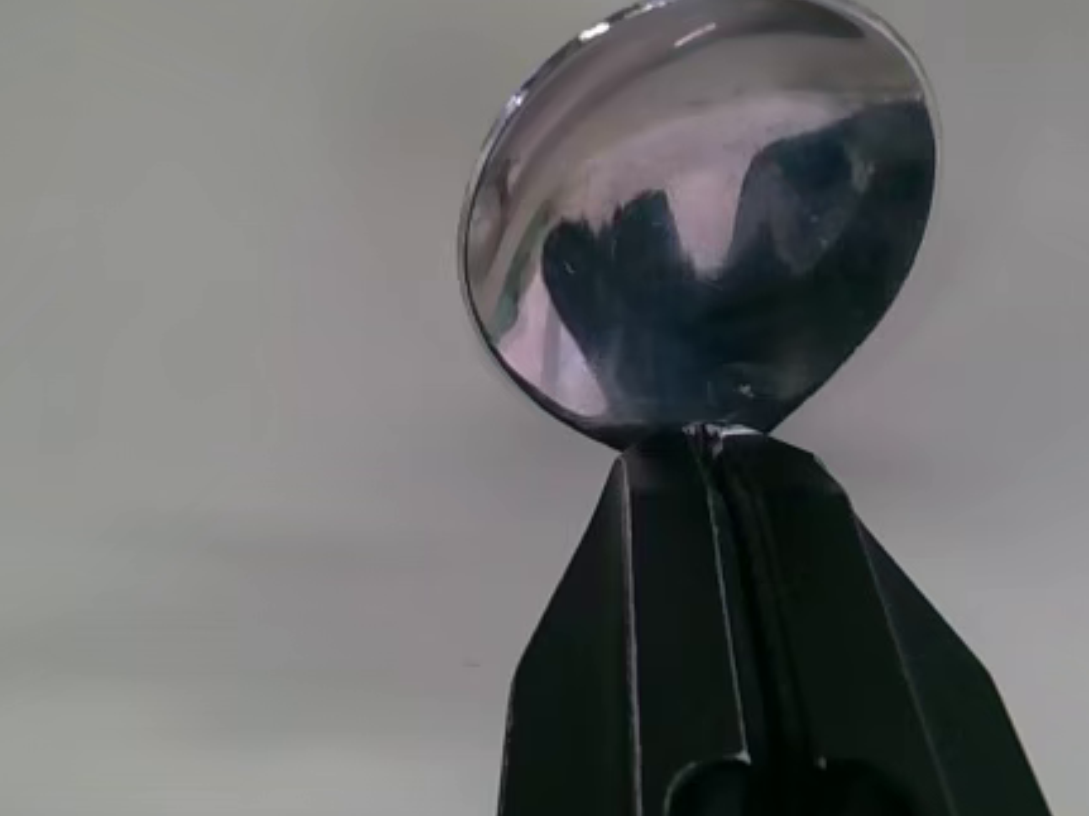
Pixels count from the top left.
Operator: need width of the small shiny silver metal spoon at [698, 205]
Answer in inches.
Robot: 1.9
